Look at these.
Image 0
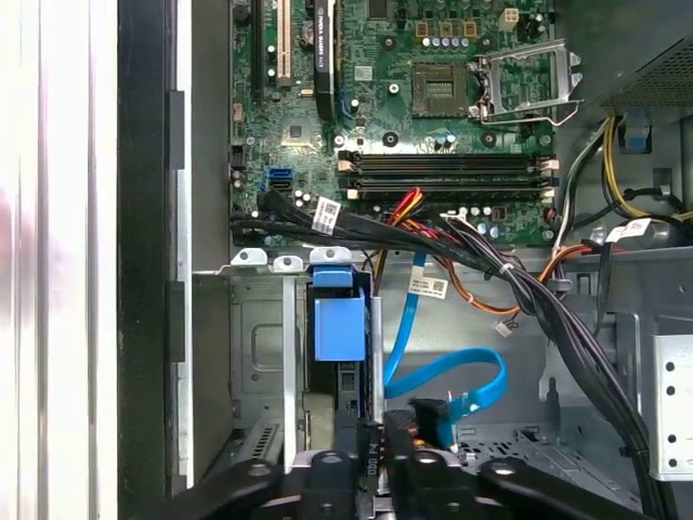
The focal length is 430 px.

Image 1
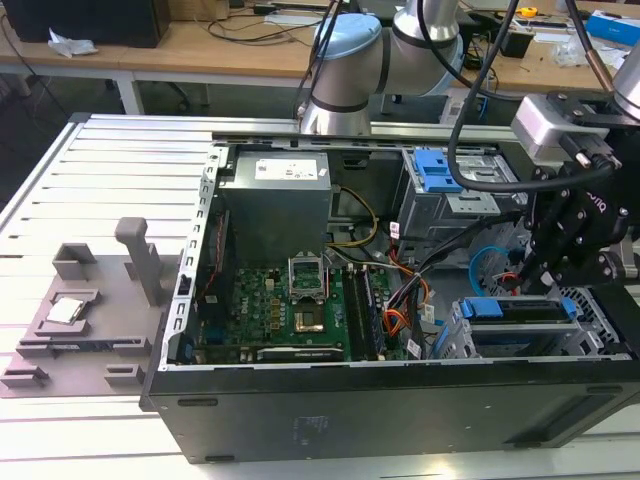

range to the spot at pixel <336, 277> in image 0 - 0.179 metres
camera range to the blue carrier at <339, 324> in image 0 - 0.181 metres
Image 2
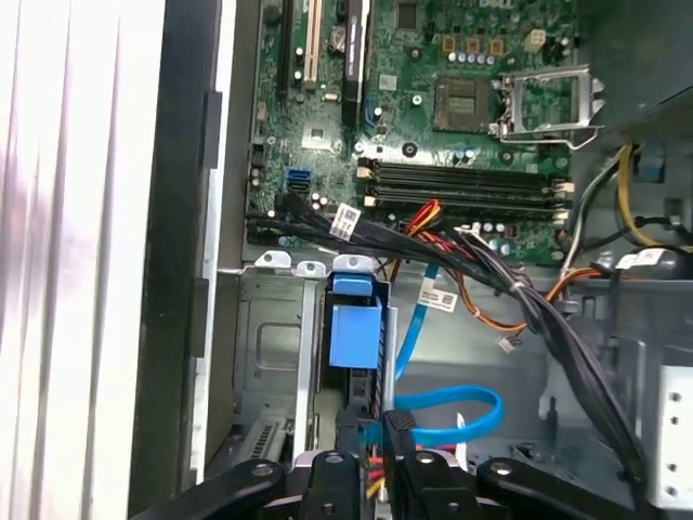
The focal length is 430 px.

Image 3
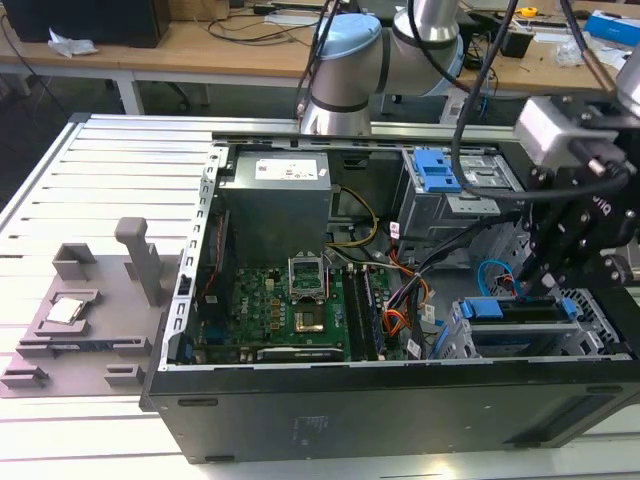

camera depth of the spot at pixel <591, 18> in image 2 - 0.325 metres
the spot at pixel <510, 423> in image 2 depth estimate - 0.342 metres
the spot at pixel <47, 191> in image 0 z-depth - 0.339 metres
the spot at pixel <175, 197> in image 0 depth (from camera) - 0.170 metres
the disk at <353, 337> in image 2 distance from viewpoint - 0.184 metres
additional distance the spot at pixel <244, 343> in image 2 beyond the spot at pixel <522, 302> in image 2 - 0.076 metres
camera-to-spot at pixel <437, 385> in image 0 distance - 0.339 metres
